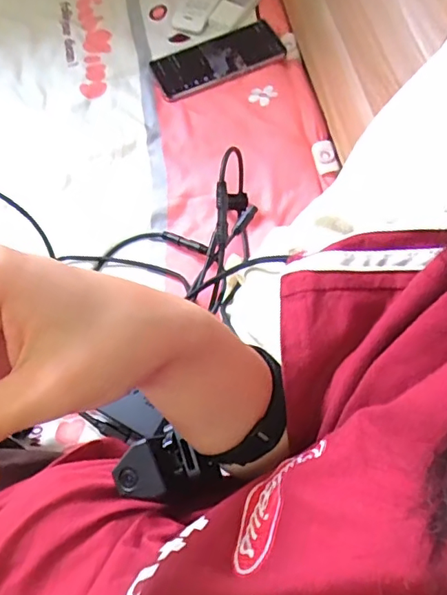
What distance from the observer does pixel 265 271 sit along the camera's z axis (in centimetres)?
43.9

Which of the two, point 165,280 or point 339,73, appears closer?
point 165,280

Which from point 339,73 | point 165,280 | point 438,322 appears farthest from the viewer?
point 339,73

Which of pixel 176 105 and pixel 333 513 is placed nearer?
pixel 333 513

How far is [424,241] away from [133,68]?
1.828 feet

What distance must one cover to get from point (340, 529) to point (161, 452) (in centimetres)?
14.5

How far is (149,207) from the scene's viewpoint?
575 millimetres

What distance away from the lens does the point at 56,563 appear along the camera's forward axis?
0.27 m

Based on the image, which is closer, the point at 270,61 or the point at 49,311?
the point at 49,311

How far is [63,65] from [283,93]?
298mm

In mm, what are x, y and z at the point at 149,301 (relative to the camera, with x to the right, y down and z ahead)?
(-27, 2, 191)

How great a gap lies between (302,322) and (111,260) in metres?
0.30

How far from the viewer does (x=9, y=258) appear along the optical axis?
160mm

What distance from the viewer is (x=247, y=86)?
2.178 ft

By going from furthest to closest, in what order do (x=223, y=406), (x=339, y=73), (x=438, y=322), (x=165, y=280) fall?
(x=339, y=73) > (x=165, y=280) > (x=223, y=406) > (x=438, y=322)

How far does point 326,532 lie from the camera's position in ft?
0.55

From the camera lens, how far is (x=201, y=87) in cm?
67.0

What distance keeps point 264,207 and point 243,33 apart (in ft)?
0.94

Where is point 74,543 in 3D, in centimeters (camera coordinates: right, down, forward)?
(-8.3, 13.7, 27.9)

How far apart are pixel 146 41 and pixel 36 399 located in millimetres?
681

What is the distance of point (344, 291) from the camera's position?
0.29 meters

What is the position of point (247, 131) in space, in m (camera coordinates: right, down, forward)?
(0.028, -0.197, 0.638)

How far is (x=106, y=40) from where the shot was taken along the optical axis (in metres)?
0.72
